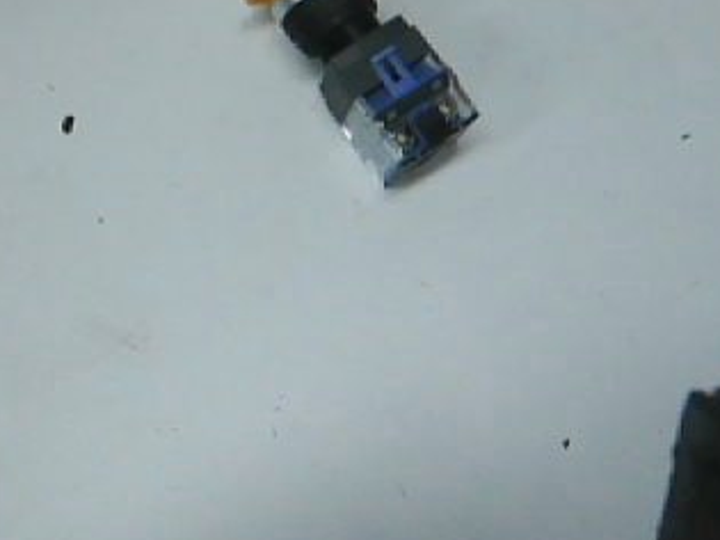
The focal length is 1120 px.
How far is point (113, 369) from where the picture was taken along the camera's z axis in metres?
0.326

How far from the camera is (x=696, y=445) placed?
0.106 meters

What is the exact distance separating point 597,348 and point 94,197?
15.8cm

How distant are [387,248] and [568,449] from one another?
7.9cm

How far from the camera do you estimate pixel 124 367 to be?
0.326m

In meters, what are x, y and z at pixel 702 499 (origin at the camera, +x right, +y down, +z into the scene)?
(0.032, 0.021, 0.106)

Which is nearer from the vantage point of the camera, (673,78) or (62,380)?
(62,380)

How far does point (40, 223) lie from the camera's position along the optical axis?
33.5 cm

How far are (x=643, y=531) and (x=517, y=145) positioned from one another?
12.0 cm

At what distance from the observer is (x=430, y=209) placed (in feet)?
1.132

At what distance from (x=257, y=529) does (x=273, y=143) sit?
0.115 m

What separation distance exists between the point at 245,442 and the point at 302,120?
0.331 ft

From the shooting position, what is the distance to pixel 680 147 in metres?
0.355

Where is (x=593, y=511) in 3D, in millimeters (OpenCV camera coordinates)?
(66, 68, 325)

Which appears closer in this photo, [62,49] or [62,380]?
[62,380]

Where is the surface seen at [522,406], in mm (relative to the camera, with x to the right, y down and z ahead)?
(47, 39, 331)

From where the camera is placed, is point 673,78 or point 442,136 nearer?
point 442,136

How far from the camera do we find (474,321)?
1.105 feet

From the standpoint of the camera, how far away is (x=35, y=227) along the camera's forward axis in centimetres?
33.4

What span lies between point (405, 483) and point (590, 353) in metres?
0.067

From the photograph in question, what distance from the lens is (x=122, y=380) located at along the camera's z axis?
0.325 metres
